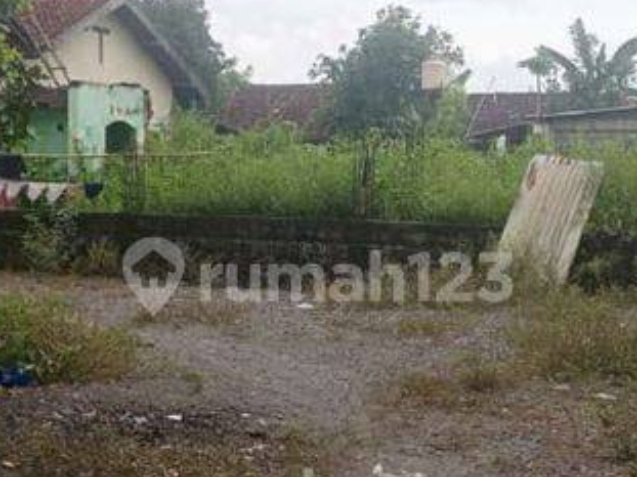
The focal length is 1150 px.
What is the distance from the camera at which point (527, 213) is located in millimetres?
10233

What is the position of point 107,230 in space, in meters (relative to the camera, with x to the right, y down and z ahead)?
(-2.14, -0.08, 11.63)

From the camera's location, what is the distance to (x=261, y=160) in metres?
11.8

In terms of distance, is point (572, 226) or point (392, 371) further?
point (572, 226)

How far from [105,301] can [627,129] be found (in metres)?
11.4

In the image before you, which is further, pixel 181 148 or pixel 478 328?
pixel 181 148

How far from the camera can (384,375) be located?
6778mm

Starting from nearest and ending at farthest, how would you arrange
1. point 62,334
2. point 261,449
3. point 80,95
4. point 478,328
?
point 261,449
point 62,334
point 478,328
point 80,95

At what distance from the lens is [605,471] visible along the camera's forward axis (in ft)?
15.7

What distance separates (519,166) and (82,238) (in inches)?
175

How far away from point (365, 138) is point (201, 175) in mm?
1732

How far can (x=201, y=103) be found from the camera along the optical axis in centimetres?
2765

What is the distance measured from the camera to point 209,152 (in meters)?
12.4

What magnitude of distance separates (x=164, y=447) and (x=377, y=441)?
1.01 m

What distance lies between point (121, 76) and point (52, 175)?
9.40 metres

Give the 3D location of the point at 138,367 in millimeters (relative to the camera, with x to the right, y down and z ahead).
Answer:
(-1021, 732, 6478)

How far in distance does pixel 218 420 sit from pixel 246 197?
19.7 ft

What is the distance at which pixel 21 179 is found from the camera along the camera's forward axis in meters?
15.3

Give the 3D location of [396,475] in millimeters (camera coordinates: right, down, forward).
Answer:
(330, 1007, 4829)

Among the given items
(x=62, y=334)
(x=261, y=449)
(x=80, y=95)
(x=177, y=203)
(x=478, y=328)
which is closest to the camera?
(x=261, y=449)

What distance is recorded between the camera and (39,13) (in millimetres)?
21757

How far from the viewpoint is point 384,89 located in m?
23.2

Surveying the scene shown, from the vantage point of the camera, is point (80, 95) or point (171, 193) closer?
point (171, 193)
